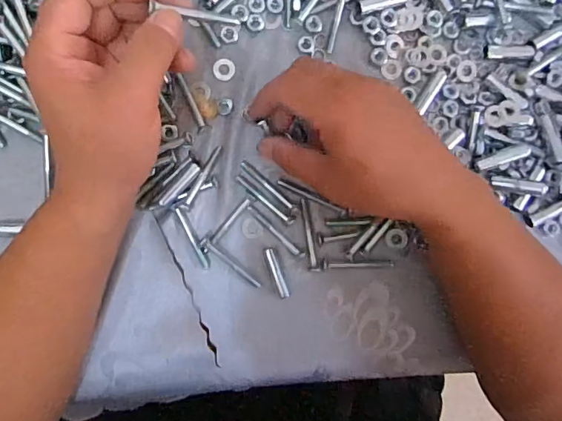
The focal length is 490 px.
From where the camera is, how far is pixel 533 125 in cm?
38.1

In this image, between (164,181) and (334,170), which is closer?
(334,170)

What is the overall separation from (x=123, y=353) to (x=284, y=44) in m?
0.26

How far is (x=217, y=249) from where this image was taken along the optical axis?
0.37 metres

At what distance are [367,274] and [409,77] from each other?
0.16 m

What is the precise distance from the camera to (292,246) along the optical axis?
14.56 inches

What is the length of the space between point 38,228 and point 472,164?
0.31m

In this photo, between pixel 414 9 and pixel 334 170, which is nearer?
pixel 334 170

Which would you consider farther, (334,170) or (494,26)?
(494,26)

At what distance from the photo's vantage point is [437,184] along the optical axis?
297mm

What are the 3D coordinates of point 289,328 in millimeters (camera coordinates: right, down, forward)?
(7, 92, 378)

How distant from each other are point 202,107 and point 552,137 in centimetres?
26.8

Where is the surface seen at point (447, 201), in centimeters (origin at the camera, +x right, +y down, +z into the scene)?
(10.3, -0.6, 30.0)

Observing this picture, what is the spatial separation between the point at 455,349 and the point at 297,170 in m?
0.19

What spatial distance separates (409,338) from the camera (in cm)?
38.4

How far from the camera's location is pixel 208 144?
0.37 m

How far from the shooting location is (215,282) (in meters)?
0.37

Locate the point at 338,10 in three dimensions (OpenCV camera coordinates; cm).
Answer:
(4.4, -15.2, 36.9)

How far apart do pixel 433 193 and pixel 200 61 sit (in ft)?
0.66

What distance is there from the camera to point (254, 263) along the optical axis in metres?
0.37

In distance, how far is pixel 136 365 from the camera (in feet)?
1.20
